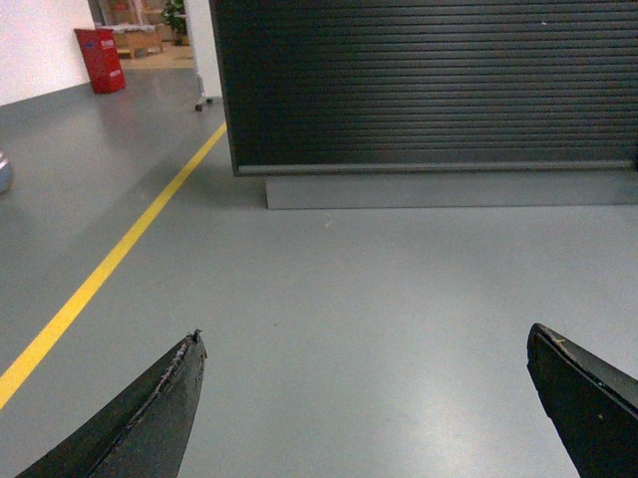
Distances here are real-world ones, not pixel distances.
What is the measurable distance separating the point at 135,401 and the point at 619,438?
9.0cm

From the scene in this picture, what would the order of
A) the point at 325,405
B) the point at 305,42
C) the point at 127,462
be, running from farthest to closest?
the point at 305,42 → the point at 325,405 → the point at 127,462

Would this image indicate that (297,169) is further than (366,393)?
Yes

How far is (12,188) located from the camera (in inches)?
66.50

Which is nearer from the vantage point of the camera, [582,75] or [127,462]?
[127,462]

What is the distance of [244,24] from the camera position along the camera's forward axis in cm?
112.2

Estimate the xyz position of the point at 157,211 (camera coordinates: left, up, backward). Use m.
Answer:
(0.633, 0.130, -1.478)

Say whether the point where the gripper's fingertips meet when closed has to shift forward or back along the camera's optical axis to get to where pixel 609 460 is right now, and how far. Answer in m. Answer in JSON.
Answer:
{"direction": "back", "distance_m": 0.025}

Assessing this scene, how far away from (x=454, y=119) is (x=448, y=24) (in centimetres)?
27.0

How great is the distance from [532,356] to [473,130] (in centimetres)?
129.3

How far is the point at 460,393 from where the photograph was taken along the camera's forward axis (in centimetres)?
76.4

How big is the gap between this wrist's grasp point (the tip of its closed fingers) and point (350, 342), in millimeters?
809

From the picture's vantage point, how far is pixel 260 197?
156.2cm

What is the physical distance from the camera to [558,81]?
1188mm

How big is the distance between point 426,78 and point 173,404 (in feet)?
4.160

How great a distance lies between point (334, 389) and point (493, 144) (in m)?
0.947

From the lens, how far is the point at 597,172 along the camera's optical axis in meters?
1.372

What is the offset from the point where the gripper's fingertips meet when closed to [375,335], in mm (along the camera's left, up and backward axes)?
(-98, -178, -802)

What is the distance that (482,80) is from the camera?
3.899 feet

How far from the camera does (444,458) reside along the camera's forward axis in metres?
0.657

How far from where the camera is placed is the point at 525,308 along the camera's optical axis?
3.182ft

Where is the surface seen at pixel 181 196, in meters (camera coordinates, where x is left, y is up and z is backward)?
(0.579, 0.198, -1.585)

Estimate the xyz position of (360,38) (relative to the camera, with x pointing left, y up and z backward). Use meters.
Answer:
(-0.092, 0.595, -1.135)

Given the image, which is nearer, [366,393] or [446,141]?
[366,393]

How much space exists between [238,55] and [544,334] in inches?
49.52

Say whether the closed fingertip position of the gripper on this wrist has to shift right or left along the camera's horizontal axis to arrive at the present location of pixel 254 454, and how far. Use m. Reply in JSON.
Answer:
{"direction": "left", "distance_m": 0.132}

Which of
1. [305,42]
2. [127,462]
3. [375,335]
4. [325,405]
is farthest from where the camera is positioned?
[305,42]
